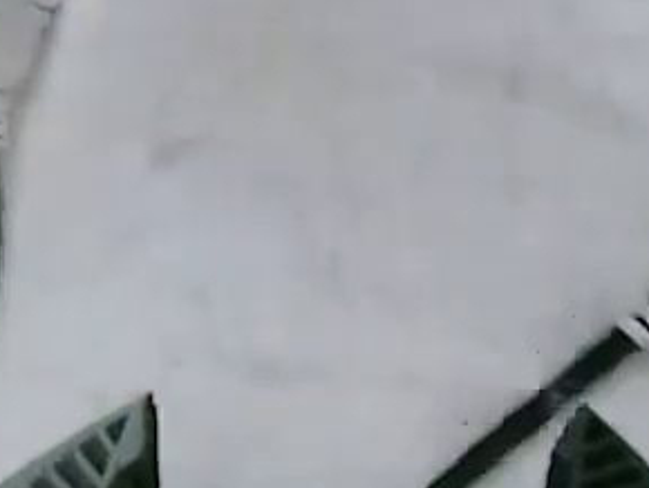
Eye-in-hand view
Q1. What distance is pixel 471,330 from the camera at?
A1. approximately 18.0 centimetres

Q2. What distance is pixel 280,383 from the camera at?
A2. approximately 19.6 centimetres

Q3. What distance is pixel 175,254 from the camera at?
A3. approximately 21.1 centimetres

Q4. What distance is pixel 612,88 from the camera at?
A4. approximately 17.4 centimetres

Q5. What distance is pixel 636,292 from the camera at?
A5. approximately 16.9 centimetres

